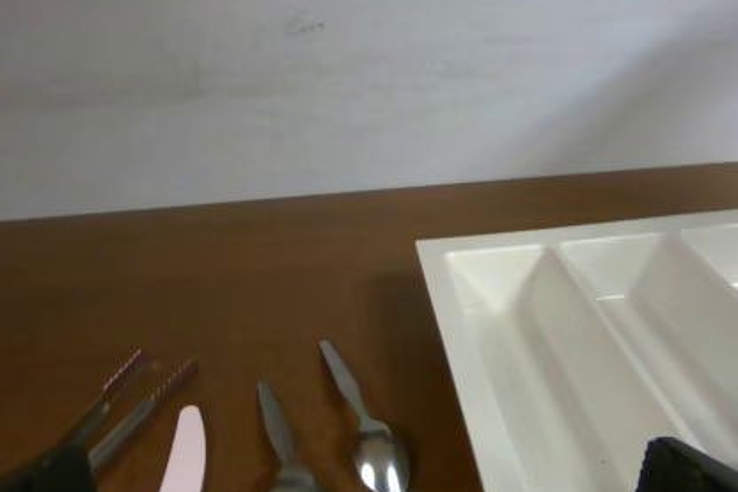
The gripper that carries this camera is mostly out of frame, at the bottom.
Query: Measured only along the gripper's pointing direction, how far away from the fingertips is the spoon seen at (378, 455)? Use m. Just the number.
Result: 0.15
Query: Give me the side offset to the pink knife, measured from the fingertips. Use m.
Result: left by 0.10
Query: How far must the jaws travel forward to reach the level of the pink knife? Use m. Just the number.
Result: 0.15
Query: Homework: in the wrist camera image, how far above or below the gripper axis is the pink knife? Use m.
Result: down by 0.16
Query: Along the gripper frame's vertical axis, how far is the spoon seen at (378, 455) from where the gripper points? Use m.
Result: down by 0.15
